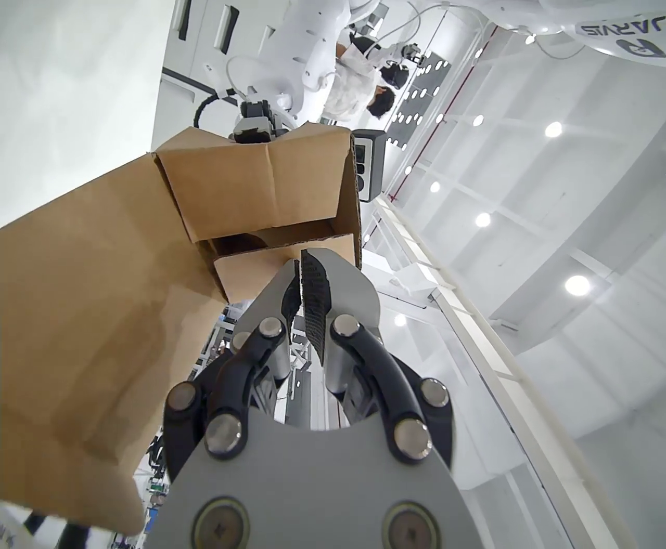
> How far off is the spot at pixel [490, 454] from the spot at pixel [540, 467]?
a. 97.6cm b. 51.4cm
a.
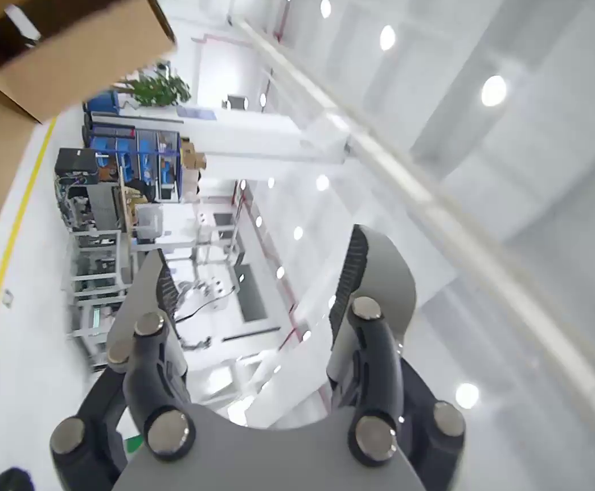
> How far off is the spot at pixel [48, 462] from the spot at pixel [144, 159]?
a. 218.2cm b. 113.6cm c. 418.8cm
c.
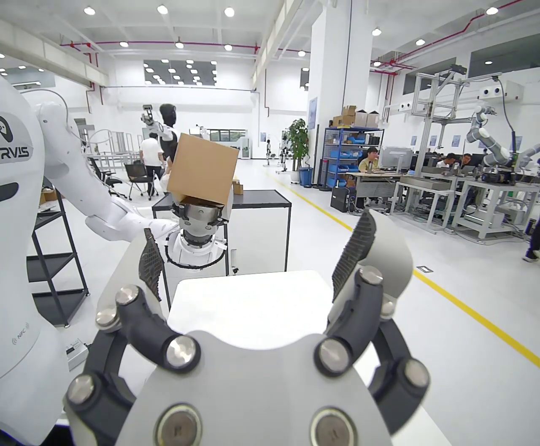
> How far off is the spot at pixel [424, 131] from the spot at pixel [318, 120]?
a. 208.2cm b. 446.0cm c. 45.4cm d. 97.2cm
a.
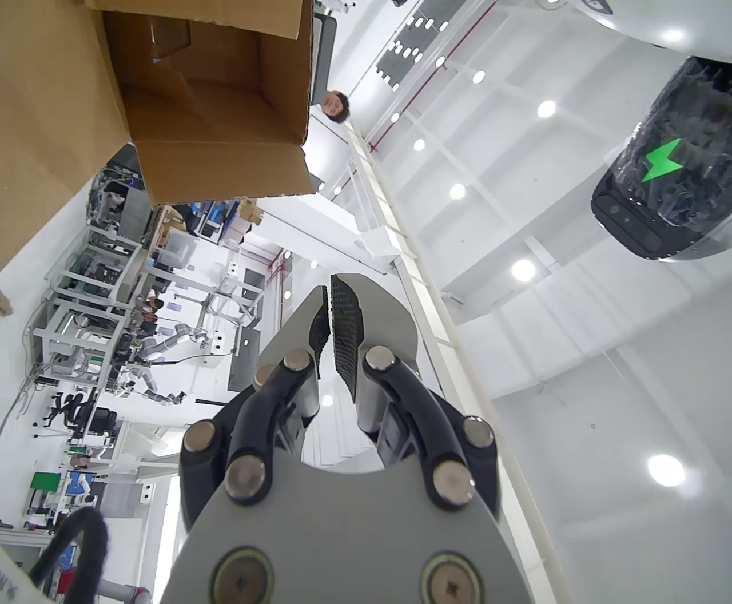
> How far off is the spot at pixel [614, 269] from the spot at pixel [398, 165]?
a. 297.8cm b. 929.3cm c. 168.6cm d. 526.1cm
d.
